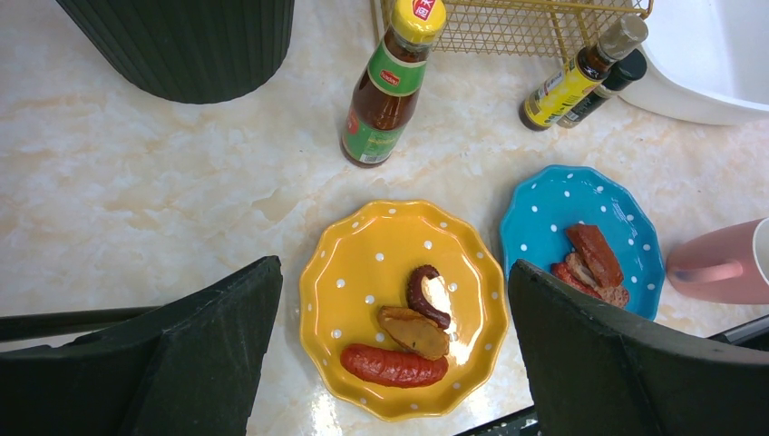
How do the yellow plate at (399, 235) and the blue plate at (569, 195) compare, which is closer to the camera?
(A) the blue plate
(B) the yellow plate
B
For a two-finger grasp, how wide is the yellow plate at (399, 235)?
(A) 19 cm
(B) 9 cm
A
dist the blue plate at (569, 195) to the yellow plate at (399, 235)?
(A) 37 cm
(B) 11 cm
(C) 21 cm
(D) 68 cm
C
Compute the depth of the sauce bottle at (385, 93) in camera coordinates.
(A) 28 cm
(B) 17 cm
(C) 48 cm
A
